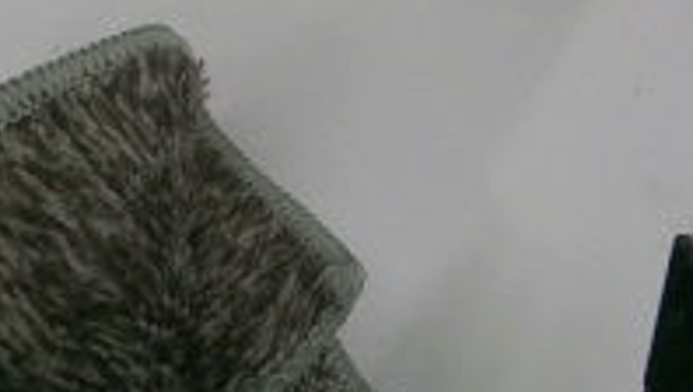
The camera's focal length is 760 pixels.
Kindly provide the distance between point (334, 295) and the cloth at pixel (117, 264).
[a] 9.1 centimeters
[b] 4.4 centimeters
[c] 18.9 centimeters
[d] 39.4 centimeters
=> [b]
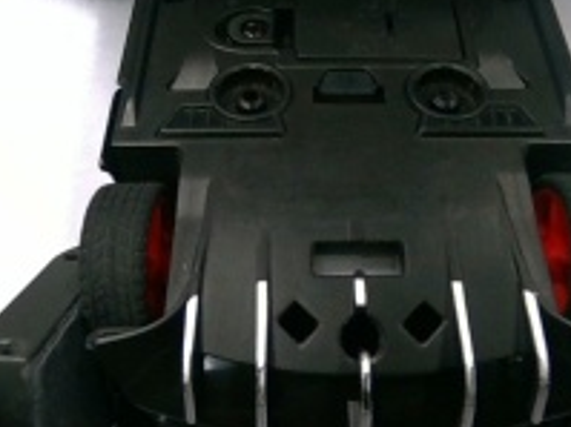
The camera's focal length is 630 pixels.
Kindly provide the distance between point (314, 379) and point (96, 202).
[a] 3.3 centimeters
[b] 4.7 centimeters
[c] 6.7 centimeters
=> [a]
